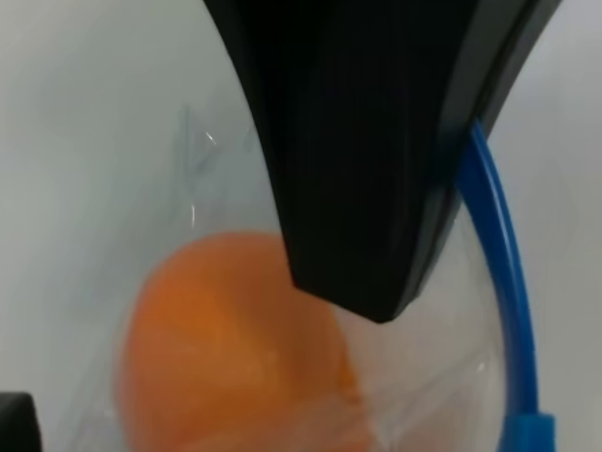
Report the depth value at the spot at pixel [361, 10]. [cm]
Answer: 9.0 cm
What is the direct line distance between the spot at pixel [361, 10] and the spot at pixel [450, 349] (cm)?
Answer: 17.2 cm
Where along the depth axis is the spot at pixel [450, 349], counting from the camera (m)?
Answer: 0.247 m
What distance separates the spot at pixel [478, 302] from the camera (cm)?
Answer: 24.6 cm
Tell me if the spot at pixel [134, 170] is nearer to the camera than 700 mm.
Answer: Yes
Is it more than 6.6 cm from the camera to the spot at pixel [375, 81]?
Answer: Yes
